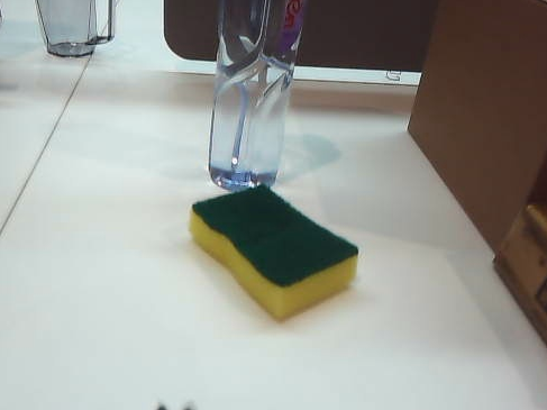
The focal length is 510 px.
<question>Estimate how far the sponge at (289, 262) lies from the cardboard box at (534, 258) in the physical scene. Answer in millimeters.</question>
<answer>About 160 millimeters apart.</answer>
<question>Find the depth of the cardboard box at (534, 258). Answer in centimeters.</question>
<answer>Approximately 33.3 centimeters.</answer>
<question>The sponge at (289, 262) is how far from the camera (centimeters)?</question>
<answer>The depth is 32.2 centimeters.</answer>
